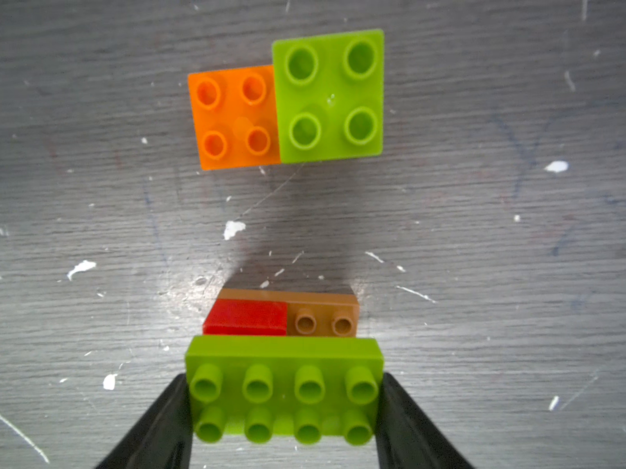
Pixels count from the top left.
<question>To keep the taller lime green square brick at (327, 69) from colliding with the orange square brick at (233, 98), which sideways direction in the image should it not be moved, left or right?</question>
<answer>Left.</answer>
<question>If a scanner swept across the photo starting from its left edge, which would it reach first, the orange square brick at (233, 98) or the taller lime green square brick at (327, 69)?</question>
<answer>The orange square brick.</answer>
